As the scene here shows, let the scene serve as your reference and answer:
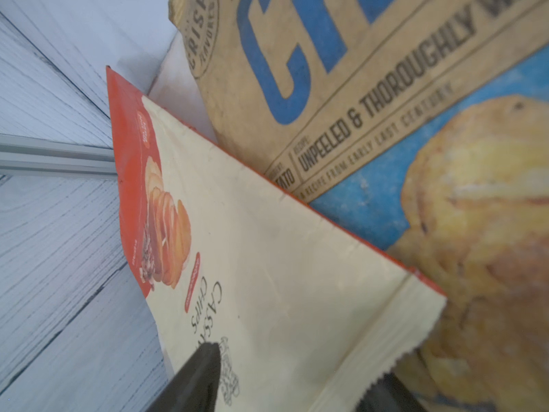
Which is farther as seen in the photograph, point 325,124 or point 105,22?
point 105,22

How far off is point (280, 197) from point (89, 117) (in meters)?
0.292

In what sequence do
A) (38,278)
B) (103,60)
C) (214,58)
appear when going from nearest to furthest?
(214,58) < (103,60) < (38,278)

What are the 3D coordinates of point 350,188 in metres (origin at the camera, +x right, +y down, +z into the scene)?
(0.023, -0.005, 0.071)

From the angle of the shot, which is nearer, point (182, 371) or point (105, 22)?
point (182, 371)

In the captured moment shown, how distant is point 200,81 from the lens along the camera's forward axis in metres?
0.129

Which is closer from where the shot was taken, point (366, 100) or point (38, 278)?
point (366, 100)

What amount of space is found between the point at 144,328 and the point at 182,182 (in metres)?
0.244

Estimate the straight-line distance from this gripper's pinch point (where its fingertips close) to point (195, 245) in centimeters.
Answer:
7.3

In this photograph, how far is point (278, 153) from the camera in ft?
0.296

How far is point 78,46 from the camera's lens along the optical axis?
0.646 feet

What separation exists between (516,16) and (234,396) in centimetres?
14.6

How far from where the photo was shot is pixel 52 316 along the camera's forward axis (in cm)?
24.4

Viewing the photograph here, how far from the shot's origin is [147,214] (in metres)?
0.187

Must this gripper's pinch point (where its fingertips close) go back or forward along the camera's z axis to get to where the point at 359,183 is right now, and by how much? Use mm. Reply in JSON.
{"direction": "back", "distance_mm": 24}

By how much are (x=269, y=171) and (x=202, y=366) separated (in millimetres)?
71

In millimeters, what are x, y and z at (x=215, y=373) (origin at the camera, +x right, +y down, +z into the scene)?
(-23, 62, 88)

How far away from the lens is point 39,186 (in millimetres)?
269

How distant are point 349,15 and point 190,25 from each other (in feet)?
0.309

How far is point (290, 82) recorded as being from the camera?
0.259 feet

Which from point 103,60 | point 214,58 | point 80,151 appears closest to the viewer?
point 214,58

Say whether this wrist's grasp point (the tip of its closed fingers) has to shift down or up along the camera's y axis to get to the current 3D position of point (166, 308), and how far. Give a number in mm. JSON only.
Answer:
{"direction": "down", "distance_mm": 20}

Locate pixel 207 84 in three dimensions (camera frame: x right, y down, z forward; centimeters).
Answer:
(-3.5, -5.9, 12.3)

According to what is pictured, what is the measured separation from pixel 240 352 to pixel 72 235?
287 millimetres

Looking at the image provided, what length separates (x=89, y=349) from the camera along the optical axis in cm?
25.1

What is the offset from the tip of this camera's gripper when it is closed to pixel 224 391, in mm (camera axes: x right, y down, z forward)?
(-26, 30, 17)

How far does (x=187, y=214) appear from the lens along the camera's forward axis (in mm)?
141
